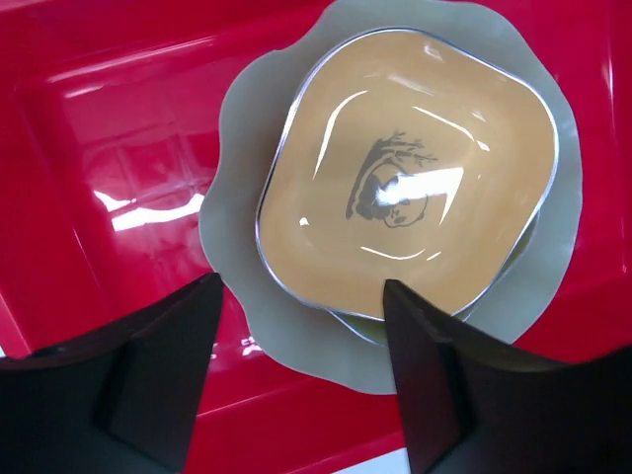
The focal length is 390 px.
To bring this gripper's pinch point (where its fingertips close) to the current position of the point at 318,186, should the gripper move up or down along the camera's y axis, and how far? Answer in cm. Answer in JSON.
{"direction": "up", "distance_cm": 4.8}

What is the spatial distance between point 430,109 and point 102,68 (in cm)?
19.7

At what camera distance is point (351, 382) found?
0.761 feet

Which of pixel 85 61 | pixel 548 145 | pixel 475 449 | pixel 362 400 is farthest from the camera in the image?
pixel 362 400

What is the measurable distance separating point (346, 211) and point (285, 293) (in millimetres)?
60

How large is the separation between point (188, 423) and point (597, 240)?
0.33 metres

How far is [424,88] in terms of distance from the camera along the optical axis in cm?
21.2

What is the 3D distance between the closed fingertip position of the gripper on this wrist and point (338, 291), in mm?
83

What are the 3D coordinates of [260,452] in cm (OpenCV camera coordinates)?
(-3.6, 13.7, 24.9)

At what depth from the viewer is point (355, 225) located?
0.23 meters

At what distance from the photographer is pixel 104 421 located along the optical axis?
2.75 inches

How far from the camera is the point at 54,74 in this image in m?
0.23

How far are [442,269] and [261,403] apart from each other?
166 millimetres

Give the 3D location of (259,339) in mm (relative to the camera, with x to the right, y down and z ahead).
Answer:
(-32, 56, 220)

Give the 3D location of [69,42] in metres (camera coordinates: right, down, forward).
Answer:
(-0.134, -0.108, 0.209)

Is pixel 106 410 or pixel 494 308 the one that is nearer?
pixel 106 410

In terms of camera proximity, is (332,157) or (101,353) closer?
(101,353)

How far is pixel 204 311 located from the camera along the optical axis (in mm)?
130

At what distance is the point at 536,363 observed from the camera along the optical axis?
6.7 centimetres

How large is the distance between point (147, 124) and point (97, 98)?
0.106 feet

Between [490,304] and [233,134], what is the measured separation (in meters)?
0.19

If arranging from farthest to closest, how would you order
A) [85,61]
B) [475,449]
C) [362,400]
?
[362,400], [85,61], [475,449]

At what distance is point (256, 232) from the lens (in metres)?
0.21

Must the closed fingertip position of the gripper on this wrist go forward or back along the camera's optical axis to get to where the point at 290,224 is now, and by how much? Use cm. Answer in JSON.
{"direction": "forward", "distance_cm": 7.9}

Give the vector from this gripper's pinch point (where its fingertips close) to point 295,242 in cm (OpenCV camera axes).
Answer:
(-0.6, -1.6, 8.1)

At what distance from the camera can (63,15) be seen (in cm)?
18.7
